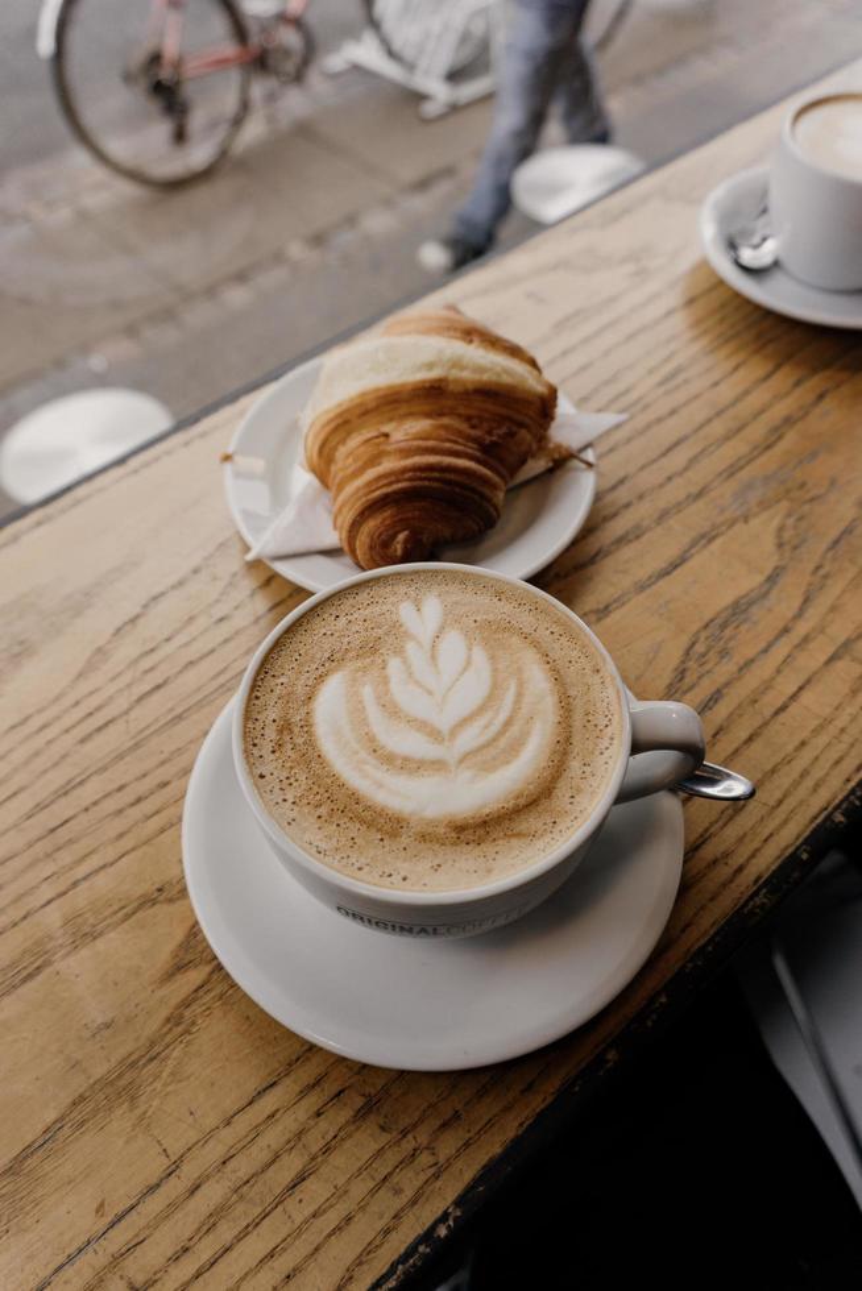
Am I right that the white coffee cup near (522,885) is wider than 4.8 cm? (yes/no)

Yes

Check whether the width of the croissant is under 7 cm. (yes/no)

No

From this photo, how wide is the white saucer near (407,972)?

13.6 cm

Of the two, the croissant and the white saucer near (407,972), which one is farther back?

The croissant

I want to know how far the white coffee cup near (522,885) is from the croissant near (423,434).

20.9 cm

